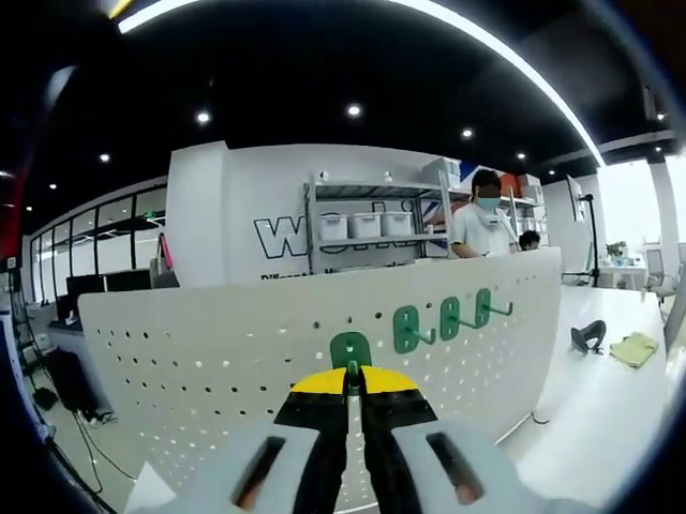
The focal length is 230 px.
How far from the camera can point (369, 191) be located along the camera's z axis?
237.7cm

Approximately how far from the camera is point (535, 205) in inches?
121.27

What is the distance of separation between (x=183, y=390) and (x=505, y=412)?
1.503ft

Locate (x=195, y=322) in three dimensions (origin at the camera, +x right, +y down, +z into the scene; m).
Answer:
(-0.119, 0.047, 0.143)

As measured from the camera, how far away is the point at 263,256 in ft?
7.97

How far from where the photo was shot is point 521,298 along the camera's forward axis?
240mm

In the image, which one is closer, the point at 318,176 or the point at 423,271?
the point at 423,271

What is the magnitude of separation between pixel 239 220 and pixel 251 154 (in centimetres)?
83.8

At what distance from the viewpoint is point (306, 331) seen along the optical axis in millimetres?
166

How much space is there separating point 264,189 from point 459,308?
2.62 metres

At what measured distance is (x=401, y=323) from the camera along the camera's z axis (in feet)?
0.61

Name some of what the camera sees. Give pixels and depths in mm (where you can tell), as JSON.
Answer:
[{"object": "yellow-green cloth", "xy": [637, 347]}, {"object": "white perforated mounting plate", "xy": [214, 353], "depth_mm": 147}]

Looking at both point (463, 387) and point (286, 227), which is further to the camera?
point (286, 227)

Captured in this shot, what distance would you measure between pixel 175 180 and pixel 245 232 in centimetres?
110.1

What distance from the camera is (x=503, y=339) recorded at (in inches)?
9.09

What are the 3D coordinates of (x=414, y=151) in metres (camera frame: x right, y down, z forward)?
(0.986, -1.656, 3.010)

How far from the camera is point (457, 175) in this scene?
2563mm

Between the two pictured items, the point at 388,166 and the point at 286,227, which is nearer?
the point at 286,227
